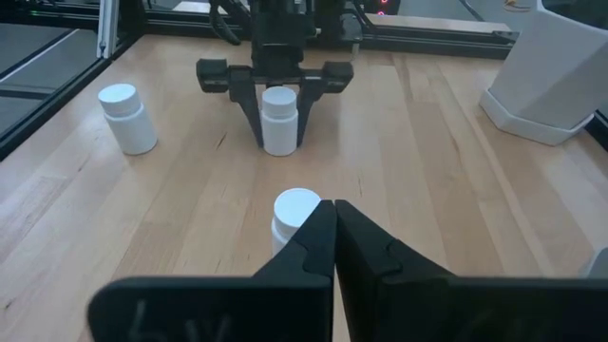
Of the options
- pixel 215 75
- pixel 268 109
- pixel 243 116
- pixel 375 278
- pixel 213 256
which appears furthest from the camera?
pixel 243 116

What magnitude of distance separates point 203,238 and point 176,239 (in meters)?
0.024

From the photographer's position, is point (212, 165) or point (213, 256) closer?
point (213, 256)

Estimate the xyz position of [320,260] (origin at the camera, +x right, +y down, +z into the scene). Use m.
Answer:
(0.004, 0.019, 0.066)

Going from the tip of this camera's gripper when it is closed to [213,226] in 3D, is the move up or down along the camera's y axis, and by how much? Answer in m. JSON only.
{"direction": "down", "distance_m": 0.034}

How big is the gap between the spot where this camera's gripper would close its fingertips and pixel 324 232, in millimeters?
29

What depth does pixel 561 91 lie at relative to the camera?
0.347 m

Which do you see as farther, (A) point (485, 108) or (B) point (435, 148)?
(A) point (485, 108)

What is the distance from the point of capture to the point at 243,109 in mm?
356

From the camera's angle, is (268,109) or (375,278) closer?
(375,278)

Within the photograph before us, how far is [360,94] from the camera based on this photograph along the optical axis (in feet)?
1.508

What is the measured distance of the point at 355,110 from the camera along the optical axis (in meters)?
0.429

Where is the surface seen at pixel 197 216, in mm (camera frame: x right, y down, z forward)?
(-101, 43, 294)

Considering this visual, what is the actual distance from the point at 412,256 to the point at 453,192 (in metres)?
0.295

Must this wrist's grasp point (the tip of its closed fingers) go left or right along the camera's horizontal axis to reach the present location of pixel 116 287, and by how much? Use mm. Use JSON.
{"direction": "left", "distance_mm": 31}

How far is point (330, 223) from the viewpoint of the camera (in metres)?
0.087

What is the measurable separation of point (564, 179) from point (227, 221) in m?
0.378

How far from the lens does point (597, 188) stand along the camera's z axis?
0.340 metres

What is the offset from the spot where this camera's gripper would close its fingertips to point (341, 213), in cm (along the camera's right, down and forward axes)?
(0.1, -0.5, -1.3)

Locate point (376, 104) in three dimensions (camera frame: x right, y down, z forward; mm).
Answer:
(106, -96, 443)

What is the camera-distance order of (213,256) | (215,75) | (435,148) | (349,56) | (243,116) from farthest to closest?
(349,56), (243,116), (435,148), (215,75), (213,256)

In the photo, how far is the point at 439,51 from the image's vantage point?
56.4 centimetres

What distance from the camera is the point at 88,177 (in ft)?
1.063

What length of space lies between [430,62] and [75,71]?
0.669 meters

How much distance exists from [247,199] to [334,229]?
0.235m

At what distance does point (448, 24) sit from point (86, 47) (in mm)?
750

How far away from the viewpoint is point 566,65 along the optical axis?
0.328 metres
